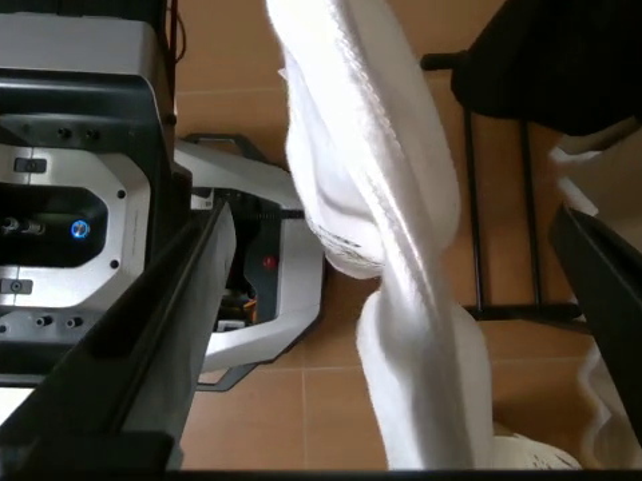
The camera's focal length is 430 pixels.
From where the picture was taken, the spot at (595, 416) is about 1110 millimeters away.
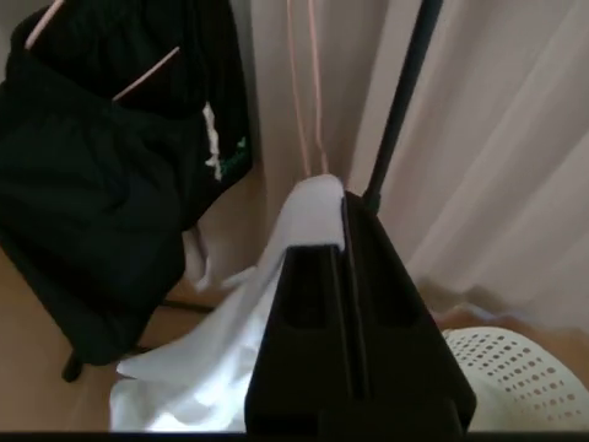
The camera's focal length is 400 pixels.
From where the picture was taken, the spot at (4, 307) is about 1293 millimeters away.
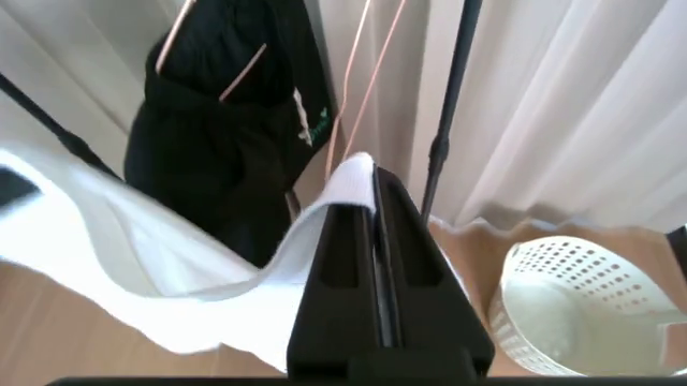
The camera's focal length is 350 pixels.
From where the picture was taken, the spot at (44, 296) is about 1361 millimeters away.
